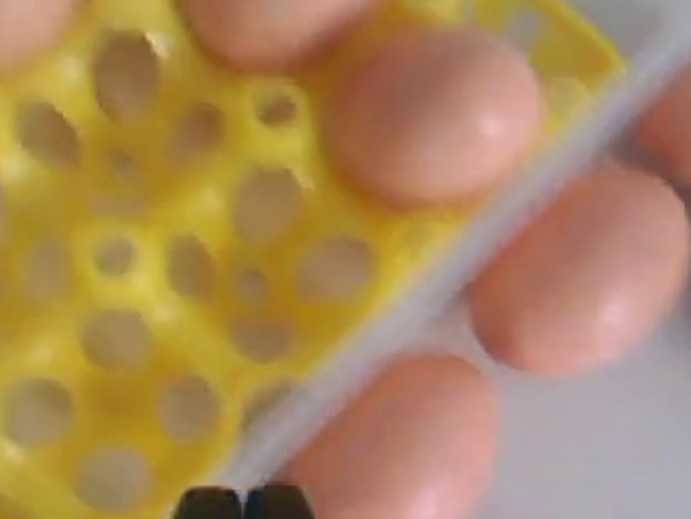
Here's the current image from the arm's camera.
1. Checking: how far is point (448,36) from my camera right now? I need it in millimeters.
217 mm
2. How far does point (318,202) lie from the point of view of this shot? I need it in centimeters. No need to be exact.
22 cm
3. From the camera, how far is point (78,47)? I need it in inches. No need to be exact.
8 in
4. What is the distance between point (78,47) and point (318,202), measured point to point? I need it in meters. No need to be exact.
0.06 m
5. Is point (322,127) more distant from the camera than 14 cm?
yes
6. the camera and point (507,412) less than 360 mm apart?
yes
